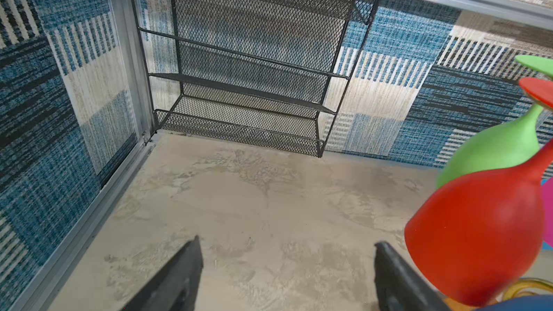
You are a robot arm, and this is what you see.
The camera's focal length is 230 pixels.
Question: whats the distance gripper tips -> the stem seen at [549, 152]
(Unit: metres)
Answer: 0.198 metres from the fingertips.

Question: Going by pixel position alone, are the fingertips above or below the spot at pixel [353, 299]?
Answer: The fingertips appear above the spot at pixel [353, 299] in the camera image.

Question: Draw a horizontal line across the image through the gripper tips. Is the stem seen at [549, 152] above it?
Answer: Yes.

